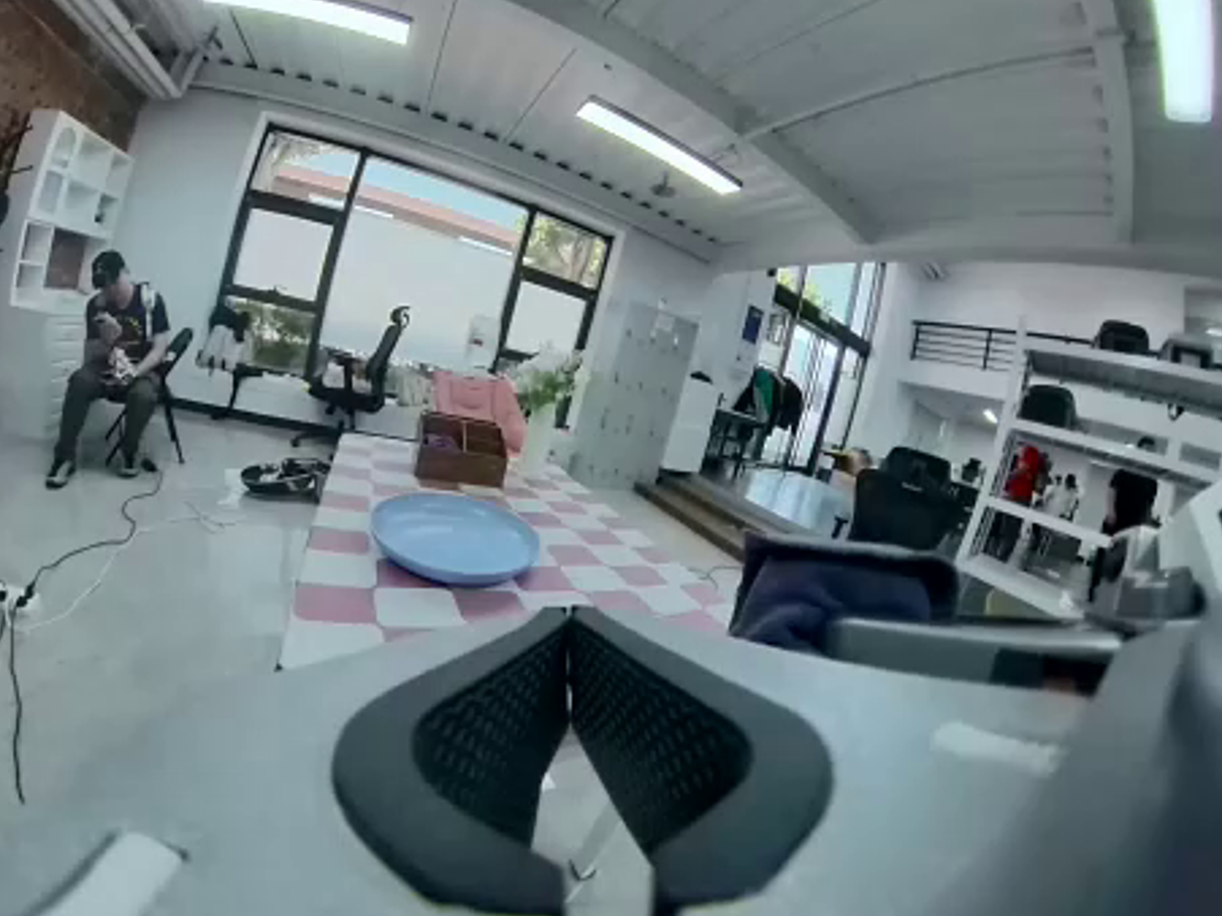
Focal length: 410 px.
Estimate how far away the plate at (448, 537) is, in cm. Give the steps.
Actual size ≈ 23.7 cm
Edge pixels: (377, 540), (537, 540)
Apparent size = 537 − 377 = 160 px
Distance = focal length × actual size / apparent size = 410 × 23.7 / 160 = 60.7 cm
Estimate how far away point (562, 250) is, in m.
4.108
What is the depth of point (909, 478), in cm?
158.4
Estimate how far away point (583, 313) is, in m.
4.322
